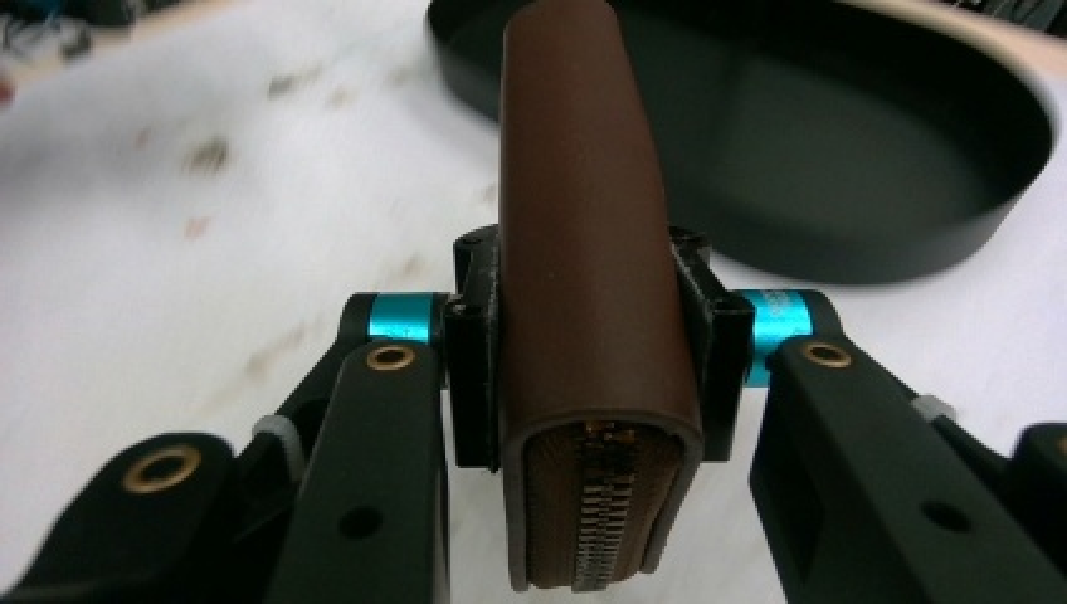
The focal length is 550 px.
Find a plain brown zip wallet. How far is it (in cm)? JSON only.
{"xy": [592, 313], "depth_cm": 8.0}
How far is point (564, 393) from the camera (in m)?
0.075
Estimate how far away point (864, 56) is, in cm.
26.8
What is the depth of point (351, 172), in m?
0.267
